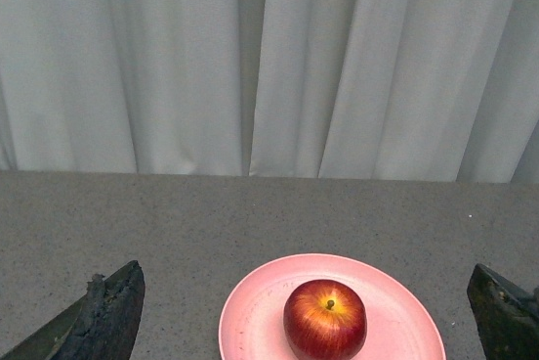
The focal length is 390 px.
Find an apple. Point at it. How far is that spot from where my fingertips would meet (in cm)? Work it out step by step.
Where the fingertips would meet: pixel (306, 275), depth ≈ 10.2 cm
Apple: pixel (324, 320), depth ≈ 35.3 cm
Ahead = object depth − fingertip depth = 35.3 − 10.2 = 25.1 cm
Right of the fingertips ≈ 4.2 cm
Down from the fingertips ≈ 8.7 cm
Straight-line distance = √(ahead² + right² + down²) = √(25.1² + 4.2² + 8.7²) = 26.9 cm
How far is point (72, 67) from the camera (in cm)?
58.2
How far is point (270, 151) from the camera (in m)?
0.676
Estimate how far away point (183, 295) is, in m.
0.458
